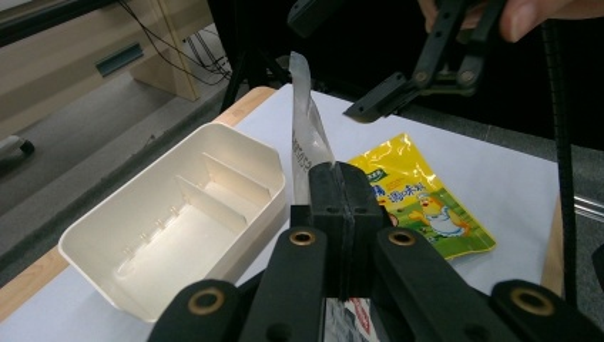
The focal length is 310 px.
Q: Of the two, the spot at (452, 27) and the spot at (456, 240), which is closest to the camera?
A: The spot at (452, 27) is closer.
Q: how much deeper in the frame is the spot at (536, 232) than the spot at (346, 205)
Use mm.
A: Just about 289 mm.
Q: Work out how far the spot at (120, 317) is from the camera's viewpoint. Use mm.
A: The depth is 351 mm.
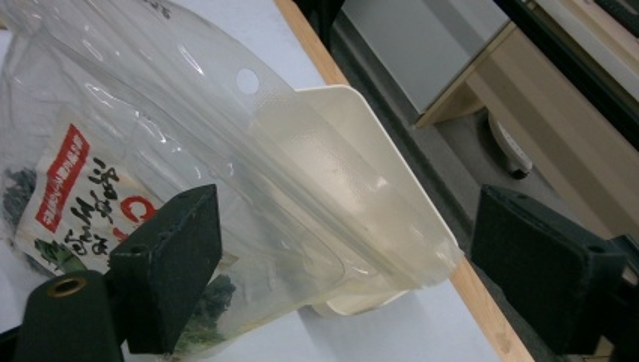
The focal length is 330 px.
Q: Of the two, the spot at (591, 52) and the spot at (469, 52), which is closest to the camera?
A: The spot at (591, 52) is closer.
Q: how much deeper in the frame is the spot at (600, 225) than the spot at (516, 251)
Use mm.
A: Just about 1017 mm.
Q: Work out how far the spot at (366, 157) is from the camera's viewpoint. Use mm.
A: The depth is 400 mm.
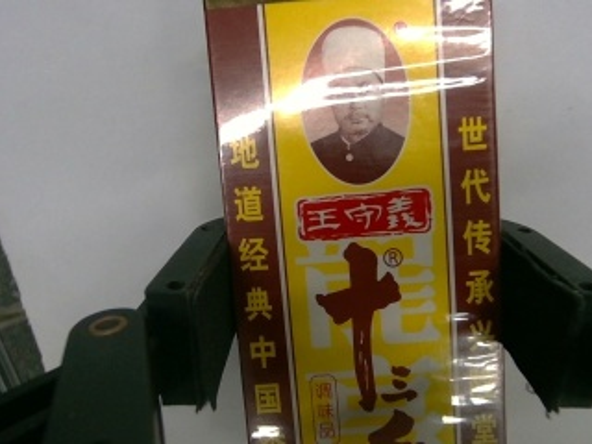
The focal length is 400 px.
Q: Of the two, the spot at (509, 402) and the spot at (570, 265), which is closest to the camera?
A: The spot at (570, 265) is closer.
Q: how much deeper in the frame is the spot at (124, 78) than the spot at (393, 276)
Use mm.
A: Just about 36 mm.
Q: Work out how far the spot at (374, 348) is from the camera's viewpoint. Use mm.
A: The depth is 78 mm.
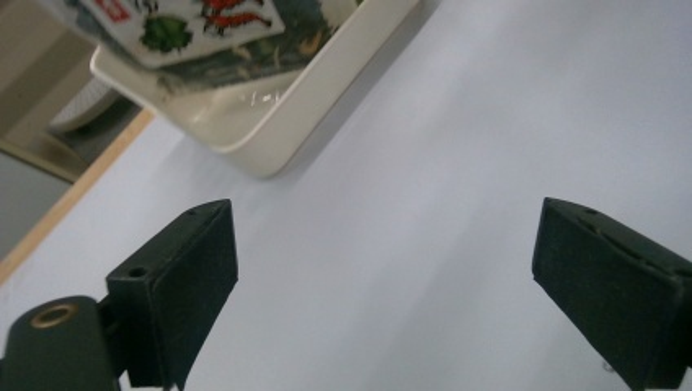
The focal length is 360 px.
Q: Of the two, the spot at (26, 149) and the spot at (647, 267), which is closest to the camera?
A: The spot at (647, 267) is closer.
Q: how much deeper in the frame is the spot at (160, 189) than the spot at (430, 79)
Use mm.
A: Just about 52 mm.
Q: Work out how far the spot at (583, 140) is from the camera's viewpoint. Use mm.
A: The depth is 193 mm.
